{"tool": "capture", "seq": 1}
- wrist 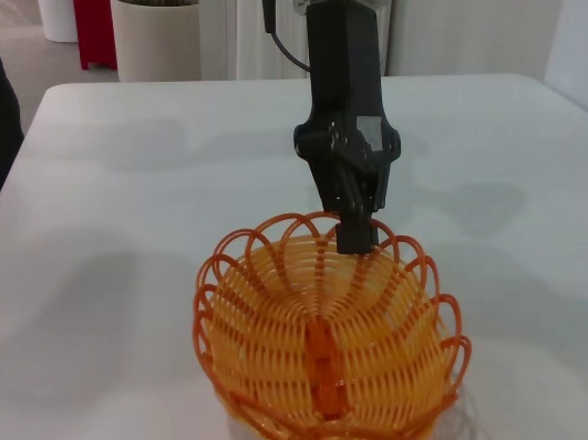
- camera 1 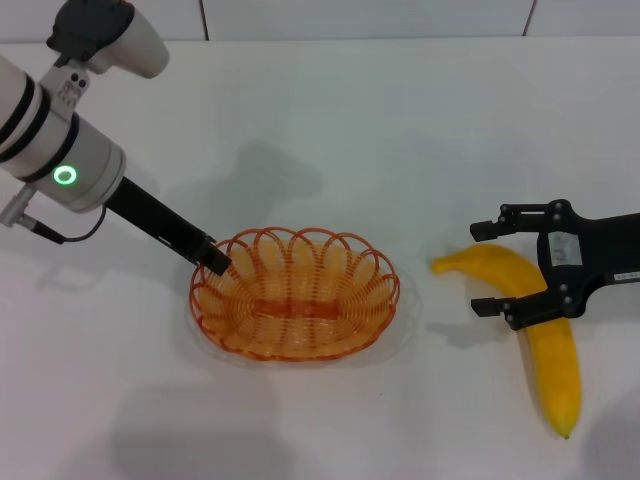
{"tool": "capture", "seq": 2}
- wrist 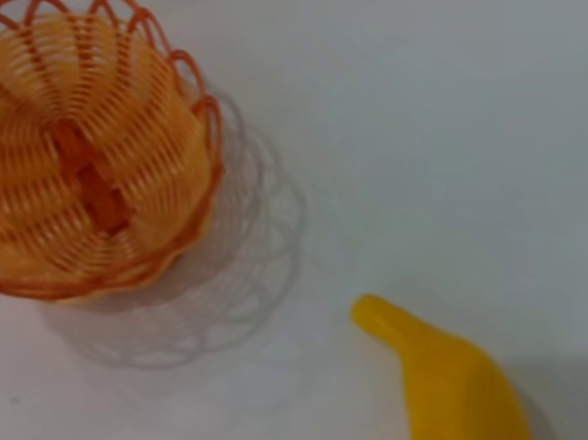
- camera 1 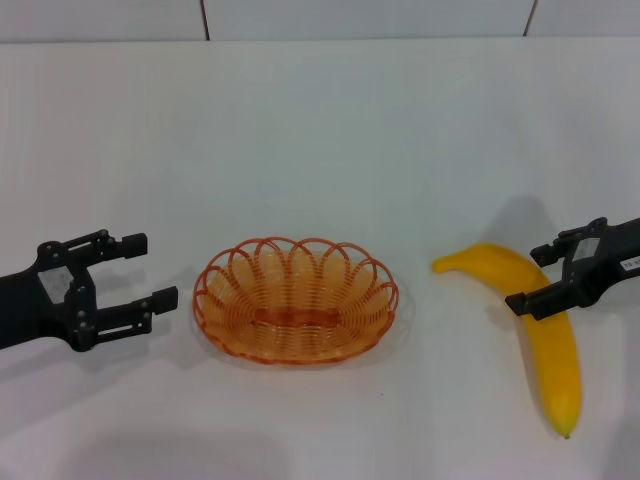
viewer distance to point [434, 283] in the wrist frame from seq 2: 250 millimeters
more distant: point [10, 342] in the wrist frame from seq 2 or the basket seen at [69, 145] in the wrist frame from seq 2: The basket seen at [69, 145] in the wrist frame from seq 2
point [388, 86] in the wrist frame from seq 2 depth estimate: 309 millimeters
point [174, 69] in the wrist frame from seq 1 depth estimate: 1984 millimeters
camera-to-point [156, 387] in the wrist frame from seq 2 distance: 249 millimeters
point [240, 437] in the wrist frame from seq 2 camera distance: 232 millimeters
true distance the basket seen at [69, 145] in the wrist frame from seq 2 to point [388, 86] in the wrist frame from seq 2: 152 millimeters
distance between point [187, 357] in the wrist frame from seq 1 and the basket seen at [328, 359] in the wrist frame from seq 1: 78 millimeters
